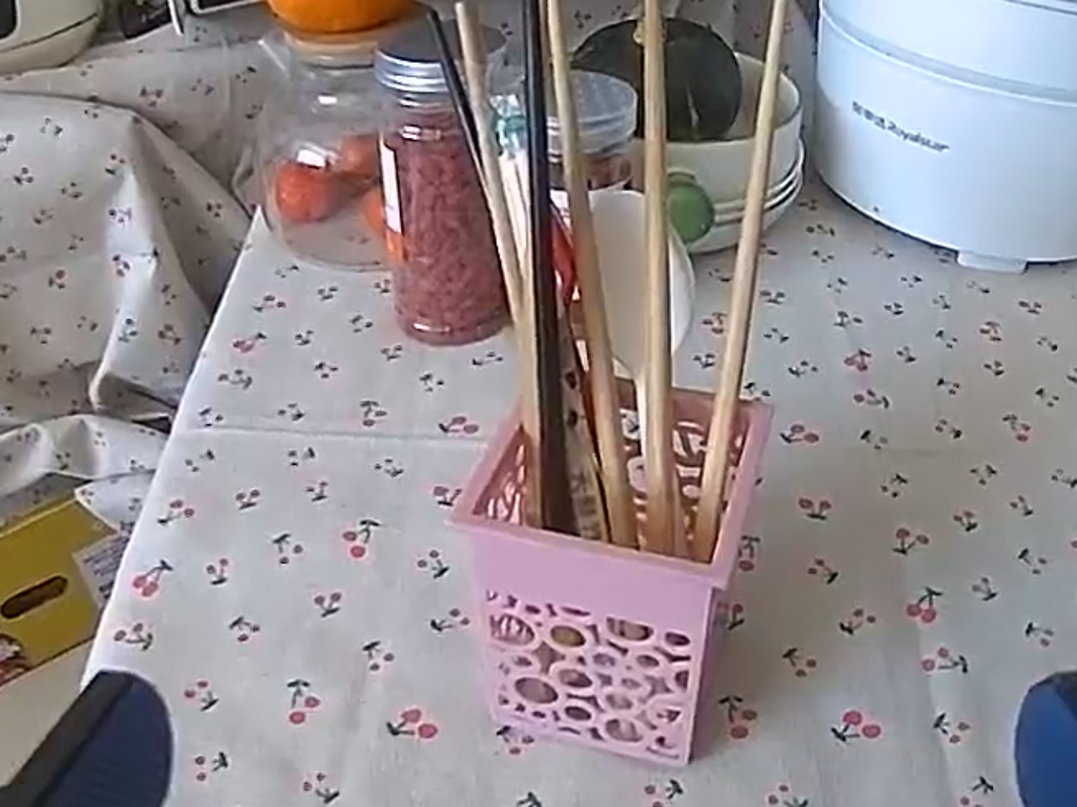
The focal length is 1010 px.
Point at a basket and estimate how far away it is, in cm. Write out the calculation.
Location: (592, 636)
Endpoints: (463, 533), (727, 586)
Apparent size = √((727 - 463)² + (586 - 533)²) = 269 px
Real size ≈ 7.2 cm
Depth = focal length · real size / apparent size = 1010 · 7.2 / 269 = 27.0 cm
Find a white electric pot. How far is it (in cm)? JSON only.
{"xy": [993, 94], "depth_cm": 48.1}
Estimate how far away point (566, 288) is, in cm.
30.3
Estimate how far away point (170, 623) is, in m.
0.354
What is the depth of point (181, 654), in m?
0.344
